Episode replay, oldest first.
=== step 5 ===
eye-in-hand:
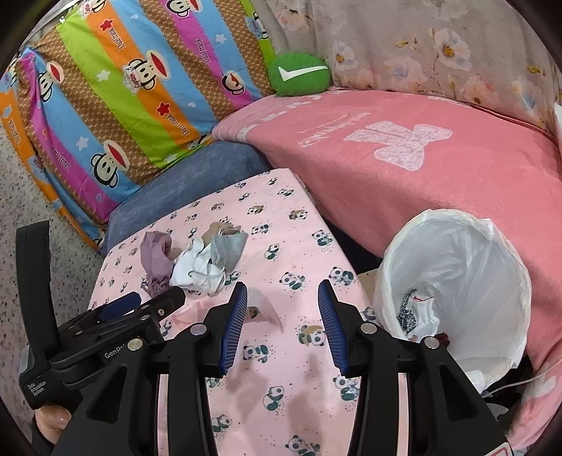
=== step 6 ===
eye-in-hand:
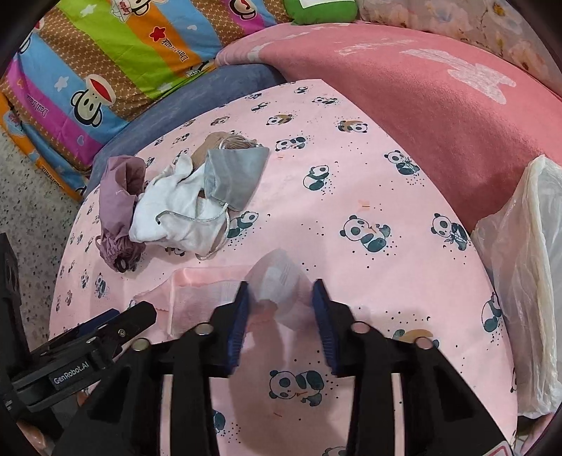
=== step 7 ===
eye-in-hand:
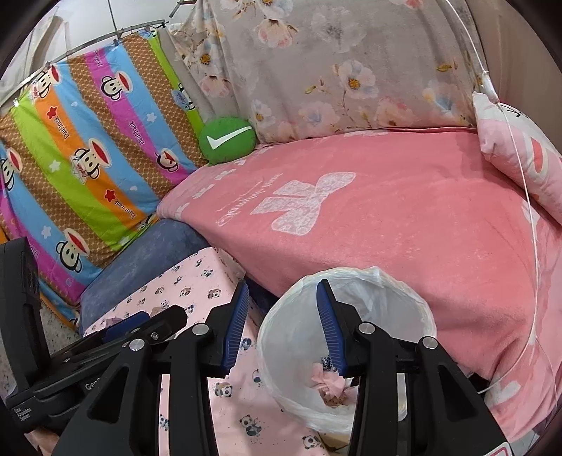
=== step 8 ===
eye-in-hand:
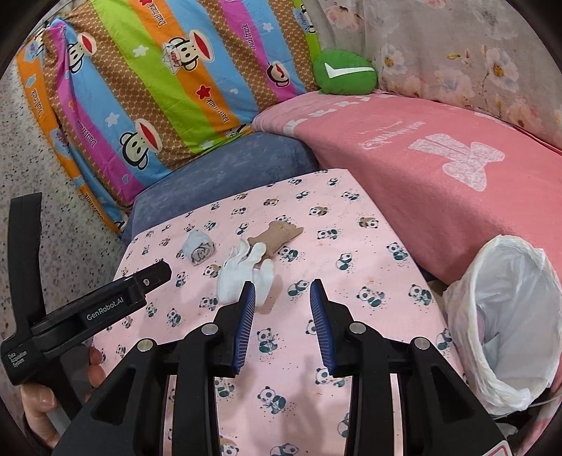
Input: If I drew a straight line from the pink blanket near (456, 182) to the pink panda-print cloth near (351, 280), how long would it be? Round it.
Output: around 28 cm
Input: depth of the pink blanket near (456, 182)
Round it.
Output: around 30 cm
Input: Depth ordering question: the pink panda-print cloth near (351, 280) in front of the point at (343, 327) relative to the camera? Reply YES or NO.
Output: NO
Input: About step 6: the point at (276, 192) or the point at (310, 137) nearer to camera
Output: the point at (276, 192)
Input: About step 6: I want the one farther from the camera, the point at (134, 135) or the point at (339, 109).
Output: the point at (134, 135)
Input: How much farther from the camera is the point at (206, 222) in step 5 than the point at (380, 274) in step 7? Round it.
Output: 17 cm
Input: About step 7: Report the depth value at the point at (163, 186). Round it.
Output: around 108 cm
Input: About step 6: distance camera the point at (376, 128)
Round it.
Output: around 21 cm
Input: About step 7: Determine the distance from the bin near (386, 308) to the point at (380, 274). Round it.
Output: around 7 cm
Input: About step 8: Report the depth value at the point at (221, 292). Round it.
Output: around 28 cm
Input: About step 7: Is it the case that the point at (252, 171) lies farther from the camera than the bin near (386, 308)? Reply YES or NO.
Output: YES
